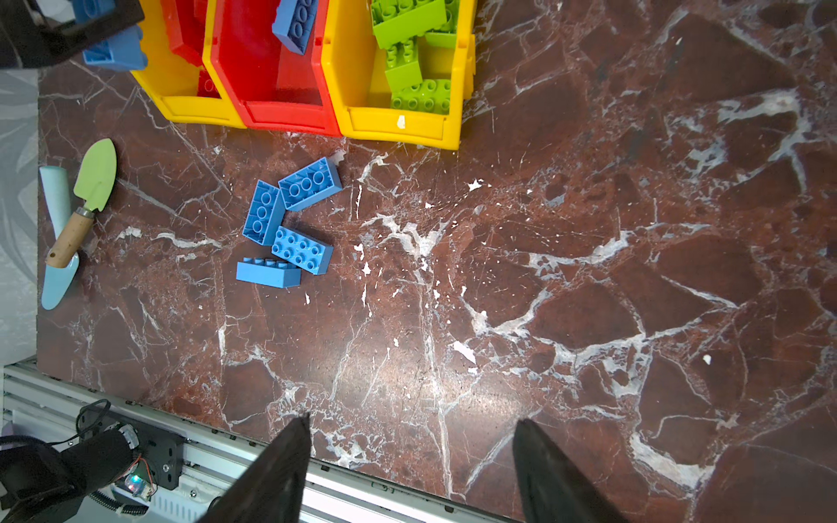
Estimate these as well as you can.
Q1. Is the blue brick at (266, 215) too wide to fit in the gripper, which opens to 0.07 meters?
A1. Nope

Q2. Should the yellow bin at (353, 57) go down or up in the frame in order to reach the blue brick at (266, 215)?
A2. Down

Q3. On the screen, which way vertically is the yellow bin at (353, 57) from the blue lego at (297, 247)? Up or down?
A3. Up

